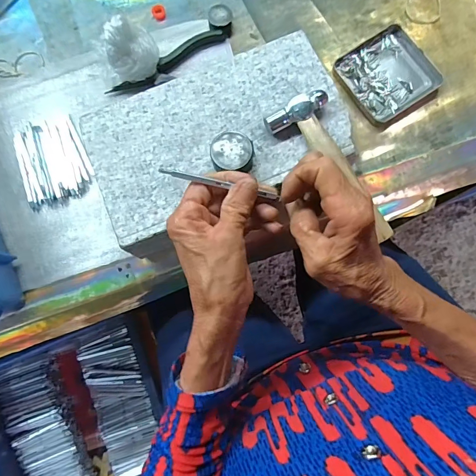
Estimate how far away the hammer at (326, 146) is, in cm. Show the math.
Edge pixels: (274, 113), (393, 235)
Actual size across the line of sight ~ 15.1 cm
Apparent size = sqrt((393 - 274)**2 + (235 - 113)**2) = 170 px
Focal length ~ 360 px
Depth = focal length * actual size / apparent size = 360 * 15.1 / 170 = 32.0 cm
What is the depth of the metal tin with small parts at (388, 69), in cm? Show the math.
Edge pixels: (352, 99), (421, 50)
Actual size across the line of sight ~ 10.2 cm
Apparent size = sqrt((421 - 352)**2 + (99 - 50)**2) = 85 px
Depth = focal length * actual size / apparent size = 360 * 10.2 / 85 = 43.2 cm
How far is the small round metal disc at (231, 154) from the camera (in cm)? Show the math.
Edge pixels: (209, 151), (254, 151)
Actual size across the line of sight ~ 4.1 cm
Apparent size = 254 - 209 = 45 px
Depth = focal length * actual size / apparent size = 360 * 4.1 / 45 = 32.8 cm
